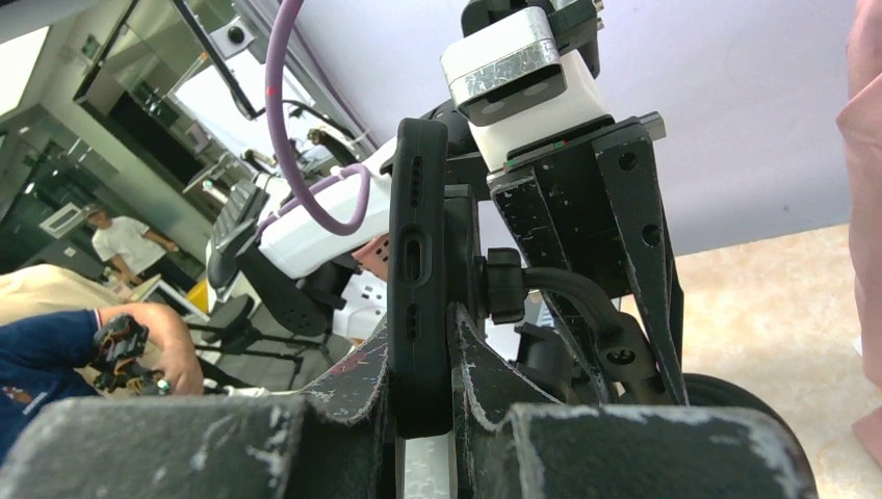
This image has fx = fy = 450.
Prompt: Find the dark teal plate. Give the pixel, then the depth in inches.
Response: This image doesn't seem to have a dark teal plate in it.

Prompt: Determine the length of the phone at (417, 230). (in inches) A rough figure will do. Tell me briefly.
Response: around 3 inches

